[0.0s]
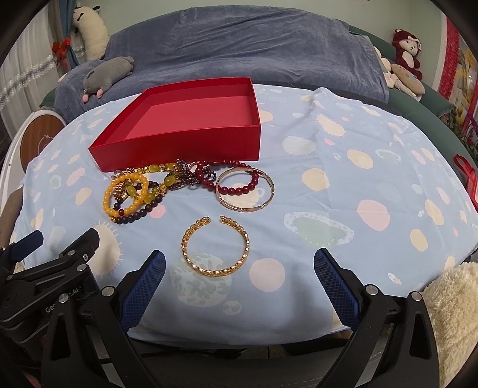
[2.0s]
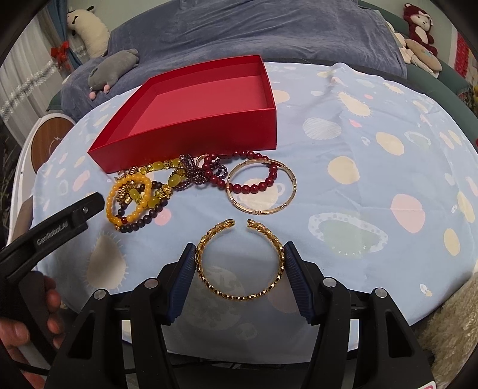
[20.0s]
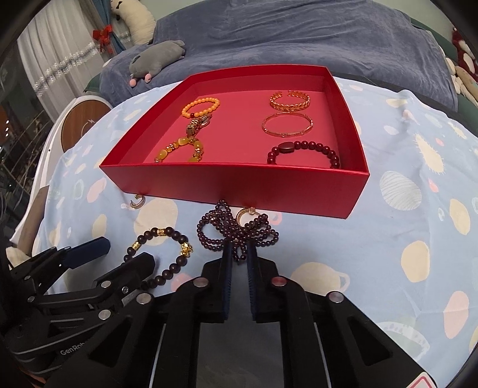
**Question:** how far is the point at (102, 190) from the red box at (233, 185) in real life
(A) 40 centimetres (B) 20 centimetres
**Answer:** B

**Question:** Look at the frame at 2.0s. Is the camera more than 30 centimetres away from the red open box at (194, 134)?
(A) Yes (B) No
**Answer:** B

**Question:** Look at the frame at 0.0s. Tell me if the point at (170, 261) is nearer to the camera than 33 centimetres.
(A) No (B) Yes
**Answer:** B

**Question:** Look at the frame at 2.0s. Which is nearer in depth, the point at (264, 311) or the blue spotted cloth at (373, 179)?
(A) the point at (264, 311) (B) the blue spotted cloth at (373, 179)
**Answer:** A

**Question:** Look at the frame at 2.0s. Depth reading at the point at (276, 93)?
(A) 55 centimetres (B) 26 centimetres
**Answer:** B

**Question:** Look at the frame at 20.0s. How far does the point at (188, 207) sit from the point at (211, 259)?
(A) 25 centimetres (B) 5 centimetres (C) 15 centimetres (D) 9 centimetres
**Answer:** B

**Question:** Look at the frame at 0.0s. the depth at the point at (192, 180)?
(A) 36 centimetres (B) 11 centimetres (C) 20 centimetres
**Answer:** C

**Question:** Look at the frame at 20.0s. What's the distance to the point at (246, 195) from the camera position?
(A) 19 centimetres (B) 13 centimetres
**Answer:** B

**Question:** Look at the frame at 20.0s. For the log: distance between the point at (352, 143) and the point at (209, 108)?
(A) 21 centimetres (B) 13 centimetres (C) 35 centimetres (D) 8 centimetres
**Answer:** A

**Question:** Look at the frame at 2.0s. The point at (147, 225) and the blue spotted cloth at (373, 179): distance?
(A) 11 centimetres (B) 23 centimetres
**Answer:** B

